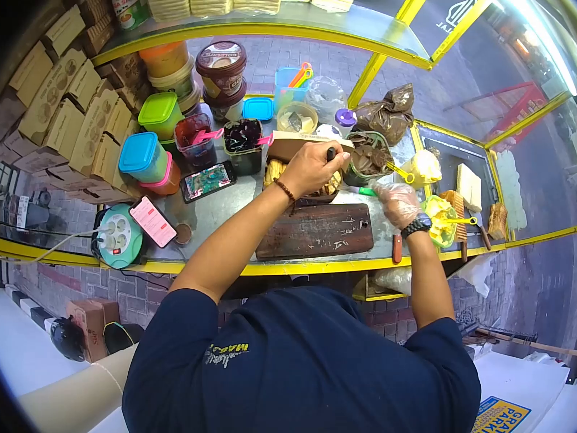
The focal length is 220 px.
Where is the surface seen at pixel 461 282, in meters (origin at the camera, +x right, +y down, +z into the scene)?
(1.489, 0.576, 1.436)

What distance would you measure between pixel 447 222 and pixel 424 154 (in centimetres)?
23.9

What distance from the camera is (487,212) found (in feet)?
2.464

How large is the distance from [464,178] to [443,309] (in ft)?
2.300

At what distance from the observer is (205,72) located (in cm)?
42.4

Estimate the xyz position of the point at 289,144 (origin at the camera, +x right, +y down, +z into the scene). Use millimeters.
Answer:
(1, -174, 521)

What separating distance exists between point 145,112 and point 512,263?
3679 millimetres

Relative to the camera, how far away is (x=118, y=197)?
1.502 feet

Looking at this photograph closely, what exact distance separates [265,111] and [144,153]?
0.422m

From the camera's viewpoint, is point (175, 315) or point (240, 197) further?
point (240, 197)

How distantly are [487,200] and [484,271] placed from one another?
398 mm

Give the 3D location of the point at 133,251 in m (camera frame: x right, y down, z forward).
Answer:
(-0.429, 0.092, 0.495)

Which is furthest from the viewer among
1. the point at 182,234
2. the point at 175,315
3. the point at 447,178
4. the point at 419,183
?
the point at 447,178

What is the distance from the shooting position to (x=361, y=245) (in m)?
0.610

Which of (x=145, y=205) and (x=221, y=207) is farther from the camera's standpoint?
(x=221, y=207)

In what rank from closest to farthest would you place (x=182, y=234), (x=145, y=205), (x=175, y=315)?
(x=175, y=315) → (x=145, y=205) → (x=182, y=234)

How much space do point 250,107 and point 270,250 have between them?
0.475m

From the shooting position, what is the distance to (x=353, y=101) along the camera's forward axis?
676mm

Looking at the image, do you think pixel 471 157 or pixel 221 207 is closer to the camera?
pixel 221 207

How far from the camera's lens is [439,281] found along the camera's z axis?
0.356 m

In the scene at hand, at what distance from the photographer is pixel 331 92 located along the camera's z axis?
0.652 m

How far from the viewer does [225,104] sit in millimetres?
561

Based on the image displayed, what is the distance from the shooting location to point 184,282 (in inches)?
11.53
